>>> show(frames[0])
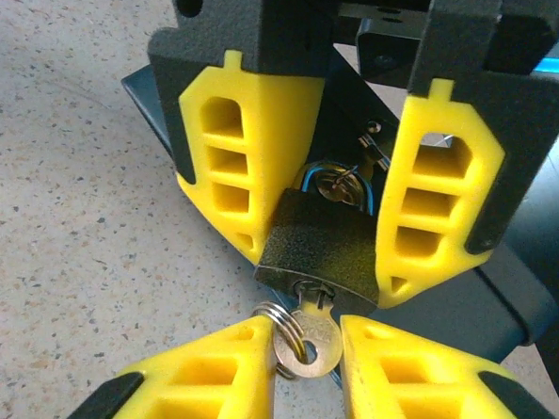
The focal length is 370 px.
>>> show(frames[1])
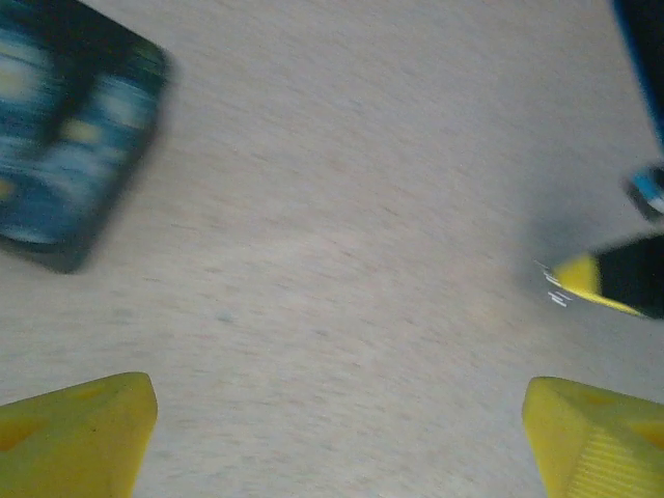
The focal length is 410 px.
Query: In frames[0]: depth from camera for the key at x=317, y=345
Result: 8.7 cm
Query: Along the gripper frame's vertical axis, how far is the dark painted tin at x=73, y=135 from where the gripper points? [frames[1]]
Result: Up by 3.4 cm
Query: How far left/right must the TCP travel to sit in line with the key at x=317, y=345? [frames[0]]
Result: Right by 0.2 cm
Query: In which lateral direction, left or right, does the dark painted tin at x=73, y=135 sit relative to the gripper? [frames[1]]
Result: Left
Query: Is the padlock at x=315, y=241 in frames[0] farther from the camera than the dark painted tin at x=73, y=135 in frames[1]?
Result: Nope
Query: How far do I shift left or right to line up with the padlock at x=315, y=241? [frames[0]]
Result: Right by 0.2 cm
